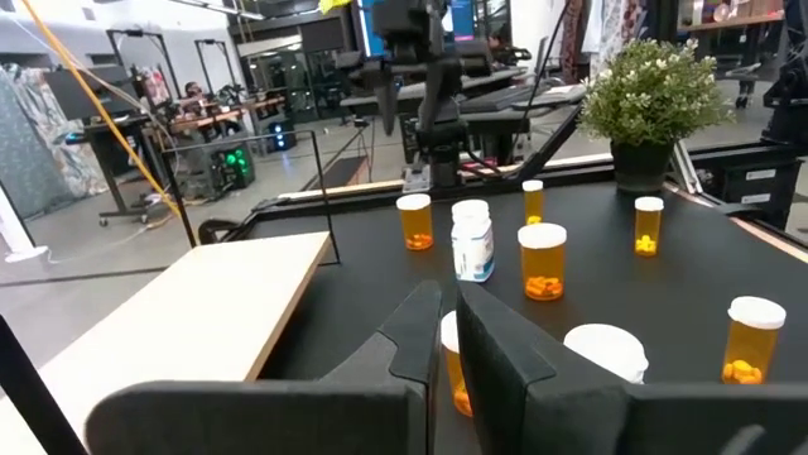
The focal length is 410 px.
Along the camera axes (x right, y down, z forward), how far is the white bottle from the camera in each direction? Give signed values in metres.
(0.070, 0.004, 0.438)

